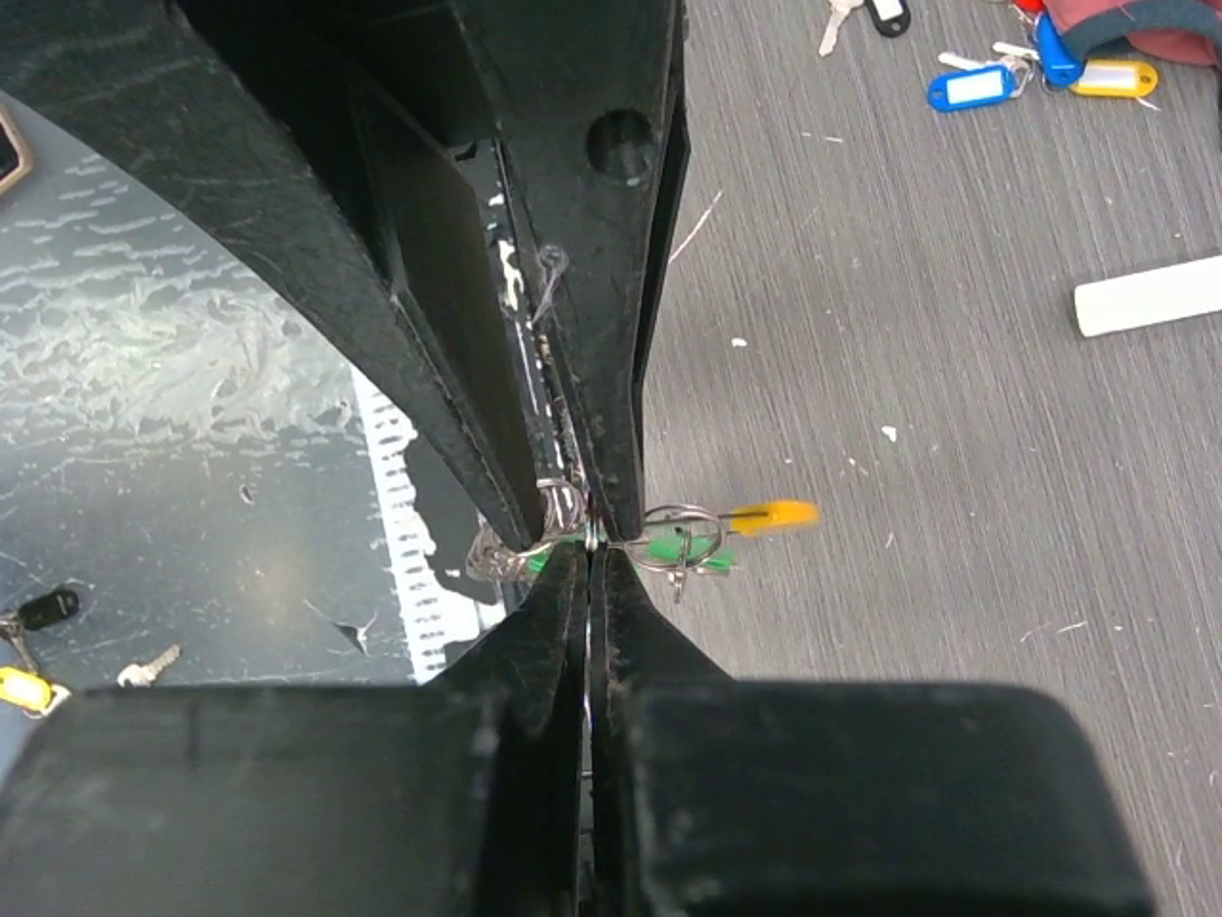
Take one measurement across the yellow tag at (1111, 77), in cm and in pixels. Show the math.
Physical size: about 4.1 cm
Endpoints: (1082, 76), (1158, 80)
Size in pixels = sqrt((1158 - 1082)^2 + (80 - 76)^2) = 76 px
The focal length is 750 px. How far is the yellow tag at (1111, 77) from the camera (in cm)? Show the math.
Depth = focal length * physical size / size in pixels = 750 * 4.1 / 76 = 40.5 cm
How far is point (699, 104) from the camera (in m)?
0.47
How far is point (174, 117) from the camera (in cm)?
7.2
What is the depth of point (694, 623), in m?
0.47
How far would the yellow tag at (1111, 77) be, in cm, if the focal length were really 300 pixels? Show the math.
Depth = focal length * physical size / size in pixels = 300 * 4.1 / 76 = 16.2 cm
